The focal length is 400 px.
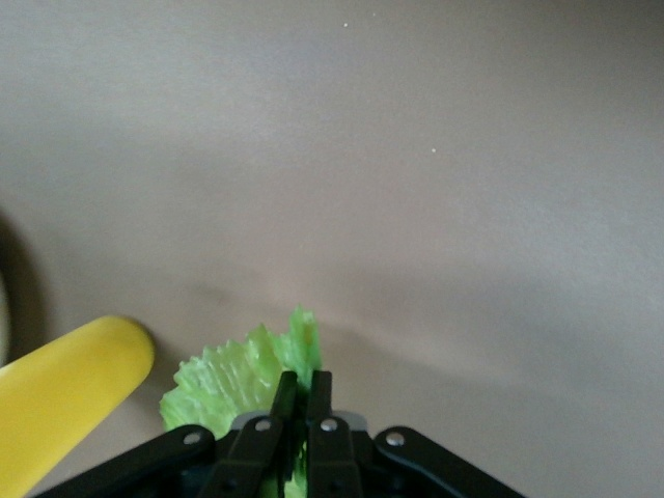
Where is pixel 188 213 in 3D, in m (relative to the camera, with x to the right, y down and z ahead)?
(-0.083, -0.021, 0.226)

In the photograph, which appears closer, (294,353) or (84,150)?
(294,353)

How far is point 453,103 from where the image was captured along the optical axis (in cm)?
21.4

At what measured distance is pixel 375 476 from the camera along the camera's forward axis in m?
0.107

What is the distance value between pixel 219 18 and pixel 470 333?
0.728 feet

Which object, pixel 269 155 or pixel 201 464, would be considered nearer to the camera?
pixel 201 464

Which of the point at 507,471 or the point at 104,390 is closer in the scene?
the point at 104,390

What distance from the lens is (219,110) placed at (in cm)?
21.9

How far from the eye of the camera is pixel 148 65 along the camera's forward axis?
0.217 meters

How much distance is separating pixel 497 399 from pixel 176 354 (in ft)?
0.628

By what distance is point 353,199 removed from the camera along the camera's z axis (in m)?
0.222

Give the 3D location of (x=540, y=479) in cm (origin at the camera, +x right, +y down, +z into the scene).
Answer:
(12.4, 13.9, 24.1)

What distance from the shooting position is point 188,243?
0.750 ft

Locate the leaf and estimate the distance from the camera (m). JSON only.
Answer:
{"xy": [240, 377], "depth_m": 0.167}

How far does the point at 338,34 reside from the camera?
8.32 inches

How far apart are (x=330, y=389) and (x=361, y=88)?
15.5cm

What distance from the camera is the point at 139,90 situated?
0.219m

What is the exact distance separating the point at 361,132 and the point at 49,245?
0.628 ft
